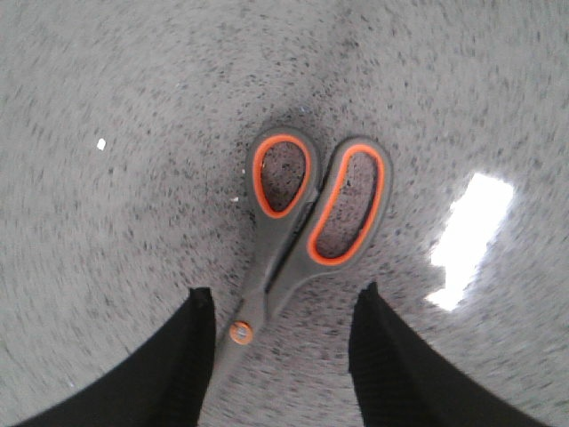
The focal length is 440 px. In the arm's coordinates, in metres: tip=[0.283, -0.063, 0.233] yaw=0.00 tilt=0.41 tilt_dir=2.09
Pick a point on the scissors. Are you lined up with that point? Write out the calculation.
Scissors: pixel (287, 260)
Spot straight below the gripper: (324, 262)
Gap right in the image ≈ -0.019 m
Gap up in the image ≈ 0.000 m
Image right, in the arm's axes = (cos(yaw), sin(yaw)) = (cos(0.00), sin(0.00)) = (1.000, 0.000)
Image up, in the arm's axes = (-sin(yaw), cos(yaw)) = (0.000, 1.000)
Move = gap right × image right + gap up × image up = -0.019 × (1.000, 0.000) + 0.000 × (0.000, 1.000) = (-0.019, 0.000) m
Target = tip + move = (0.283, -0.063) + (-0.019, 0.000) = (0.264, -0.063) m
Distance to move = √((-0.019)² + 0.000²) = 0.019 m
Lined up (within 0.02 m)? 0.019 < 0.02, so yes
